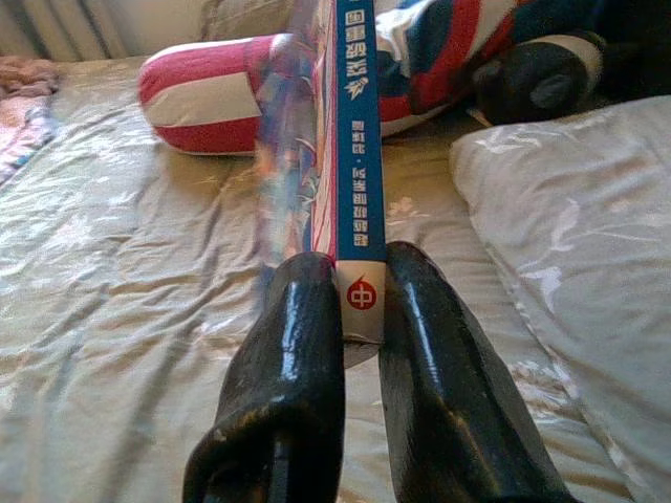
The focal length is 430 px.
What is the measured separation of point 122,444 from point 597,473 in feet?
1.42

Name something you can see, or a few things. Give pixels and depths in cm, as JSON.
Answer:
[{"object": "book", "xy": [352, 148], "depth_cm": 9.0}]

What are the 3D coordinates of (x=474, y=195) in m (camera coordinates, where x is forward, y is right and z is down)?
(0.604, 0.206, -0.072)

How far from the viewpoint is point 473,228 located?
0.61 m

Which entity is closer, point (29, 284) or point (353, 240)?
point (353, 240)

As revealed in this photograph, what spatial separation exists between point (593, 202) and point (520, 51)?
333 millimetres

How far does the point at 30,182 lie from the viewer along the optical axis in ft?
2.70

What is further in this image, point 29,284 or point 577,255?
point 29,284

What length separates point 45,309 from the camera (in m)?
0.56

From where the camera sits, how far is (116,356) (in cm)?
49.5

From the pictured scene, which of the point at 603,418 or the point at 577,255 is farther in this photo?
the point at 577,255

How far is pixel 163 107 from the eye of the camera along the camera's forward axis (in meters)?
0.76

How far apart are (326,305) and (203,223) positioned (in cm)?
65.4

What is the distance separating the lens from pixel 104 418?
0.43 meters

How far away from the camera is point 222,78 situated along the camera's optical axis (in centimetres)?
71.3

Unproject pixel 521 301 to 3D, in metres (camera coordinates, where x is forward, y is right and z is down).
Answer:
(0.460, 0.210, 0.061)

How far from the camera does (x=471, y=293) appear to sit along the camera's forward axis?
517 millimetres

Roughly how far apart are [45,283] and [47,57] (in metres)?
1.18
